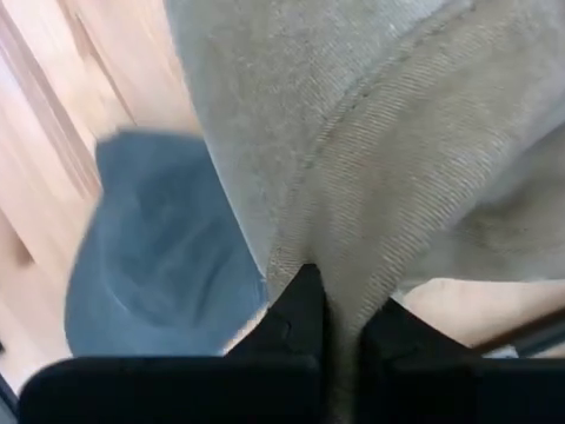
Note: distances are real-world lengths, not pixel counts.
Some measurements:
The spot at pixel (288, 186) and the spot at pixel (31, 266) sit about 34.0 centimeters from each other.
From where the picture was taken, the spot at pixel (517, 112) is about 7.4 centimeters away.
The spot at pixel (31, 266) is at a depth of 34.0 centimeters.
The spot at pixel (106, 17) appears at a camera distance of 30.0 centimeters.
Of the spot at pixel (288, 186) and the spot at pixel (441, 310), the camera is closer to the spot at pixel (288, 186).
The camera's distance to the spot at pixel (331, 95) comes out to 8.2 centimeters.
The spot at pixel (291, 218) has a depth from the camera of 9.4 centimeters.
